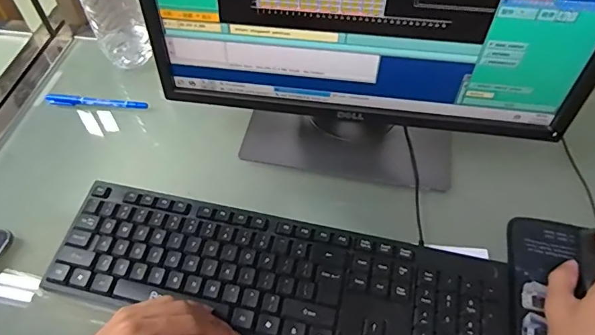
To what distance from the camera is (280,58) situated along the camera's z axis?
42.6 cm

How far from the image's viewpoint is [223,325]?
0.378m

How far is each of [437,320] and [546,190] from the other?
0.227 metres

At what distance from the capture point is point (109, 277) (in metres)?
0.422

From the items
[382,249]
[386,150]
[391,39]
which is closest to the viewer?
[391,39]

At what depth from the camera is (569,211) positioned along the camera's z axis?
1.675ft

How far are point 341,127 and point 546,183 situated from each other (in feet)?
0.795

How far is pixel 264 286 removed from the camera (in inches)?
16.36

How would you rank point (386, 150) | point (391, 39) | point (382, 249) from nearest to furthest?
point (391, 39) < point (382, 249) < point (386, 150)

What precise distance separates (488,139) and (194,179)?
0.482m

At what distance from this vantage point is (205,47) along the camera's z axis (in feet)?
1.413

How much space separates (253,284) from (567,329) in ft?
0.885

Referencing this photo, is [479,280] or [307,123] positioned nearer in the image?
[479,280]

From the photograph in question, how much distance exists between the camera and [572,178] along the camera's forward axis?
0.529 metres

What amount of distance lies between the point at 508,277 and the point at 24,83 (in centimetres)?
66.3

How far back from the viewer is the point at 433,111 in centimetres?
44.6

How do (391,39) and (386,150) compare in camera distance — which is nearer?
(391,39)

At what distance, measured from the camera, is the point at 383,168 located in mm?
517

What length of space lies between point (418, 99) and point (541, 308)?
0.736 ft

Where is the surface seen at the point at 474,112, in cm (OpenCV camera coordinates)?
(16.9, -5.3, 44.0)

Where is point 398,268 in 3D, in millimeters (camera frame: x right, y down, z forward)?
(94, 95, 425)

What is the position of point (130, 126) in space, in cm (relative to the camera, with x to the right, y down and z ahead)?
(-27.5, -6.7, 72.1)

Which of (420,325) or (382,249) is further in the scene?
(382,249)
